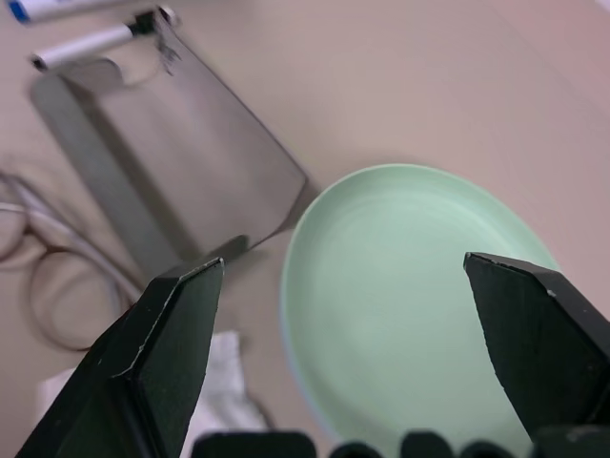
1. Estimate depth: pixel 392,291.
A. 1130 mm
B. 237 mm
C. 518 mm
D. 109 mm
B.
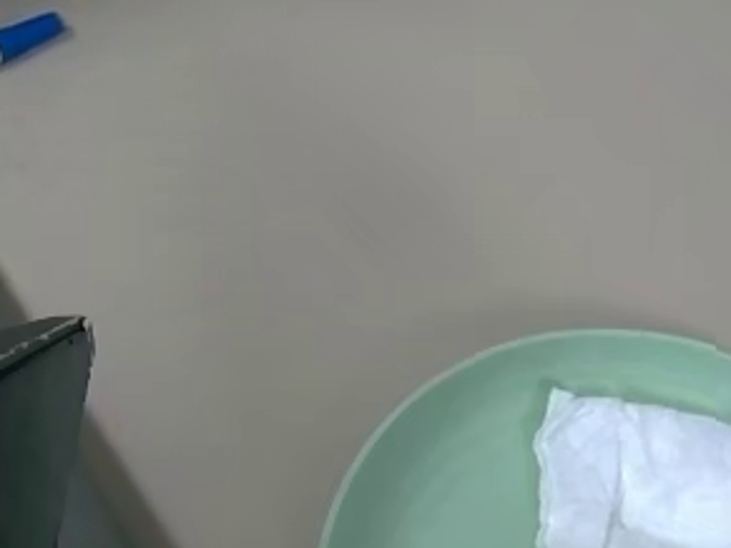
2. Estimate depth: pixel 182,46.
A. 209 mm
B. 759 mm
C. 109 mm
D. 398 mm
D.
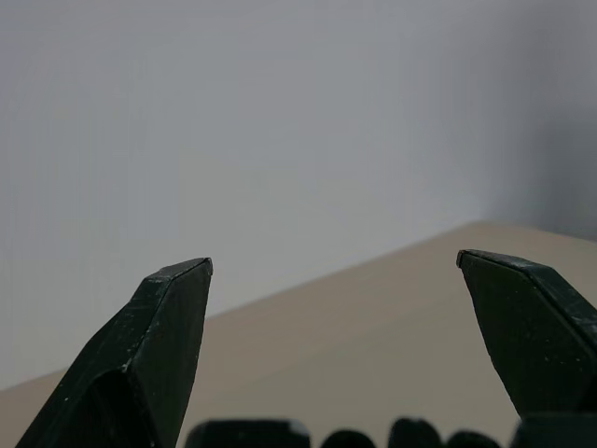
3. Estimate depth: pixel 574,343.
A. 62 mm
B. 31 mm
A.
